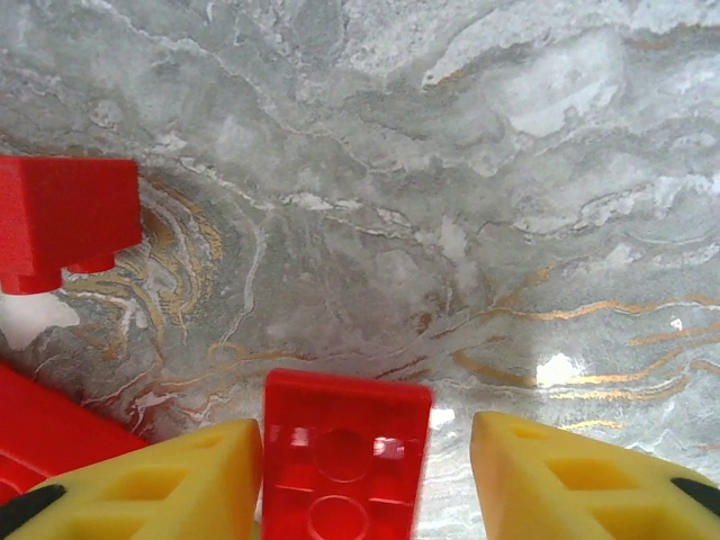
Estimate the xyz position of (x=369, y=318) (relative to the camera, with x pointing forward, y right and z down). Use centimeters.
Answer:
(10.2, 0.2, 1.1)

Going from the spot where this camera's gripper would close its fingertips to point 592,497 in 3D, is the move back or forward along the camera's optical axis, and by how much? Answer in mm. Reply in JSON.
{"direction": "back", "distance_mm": 35}

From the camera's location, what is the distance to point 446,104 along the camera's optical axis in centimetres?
9.0

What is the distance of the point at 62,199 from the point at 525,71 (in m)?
0.090

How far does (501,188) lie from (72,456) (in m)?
0.110

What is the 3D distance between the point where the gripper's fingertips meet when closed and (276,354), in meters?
0.029

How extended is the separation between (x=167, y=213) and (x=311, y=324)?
42 mm

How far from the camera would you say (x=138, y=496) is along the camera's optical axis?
7.1cm

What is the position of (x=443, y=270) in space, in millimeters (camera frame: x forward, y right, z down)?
(98, 18, 0)

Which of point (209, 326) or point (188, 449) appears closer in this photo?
point (188, 449)

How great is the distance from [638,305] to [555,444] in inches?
1.66

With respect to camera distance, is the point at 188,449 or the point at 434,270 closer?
the point at 188,449

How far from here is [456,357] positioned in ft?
0.336

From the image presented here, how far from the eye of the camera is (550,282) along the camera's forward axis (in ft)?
0.318

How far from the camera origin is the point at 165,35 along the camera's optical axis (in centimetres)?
9.1

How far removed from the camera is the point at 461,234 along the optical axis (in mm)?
96

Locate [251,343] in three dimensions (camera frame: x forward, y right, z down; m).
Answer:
(0.106, -0.027, 0.018)

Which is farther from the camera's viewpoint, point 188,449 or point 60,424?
point 60,424

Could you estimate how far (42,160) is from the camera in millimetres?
72

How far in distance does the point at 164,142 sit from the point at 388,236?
0.054m

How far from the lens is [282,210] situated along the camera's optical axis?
98 millimetres

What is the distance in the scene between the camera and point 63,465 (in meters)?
0.093

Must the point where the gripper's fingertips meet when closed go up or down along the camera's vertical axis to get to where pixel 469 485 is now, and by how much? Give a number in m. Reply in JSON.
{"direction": "down", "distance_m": 0.019}

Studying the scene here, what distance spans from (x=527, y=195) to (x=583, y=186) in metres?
0.012

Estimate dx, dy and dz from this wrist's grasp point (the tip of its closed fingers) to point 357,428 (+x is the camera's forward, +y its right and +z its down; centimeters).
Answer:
(-0.8, -0.2, -0.5)
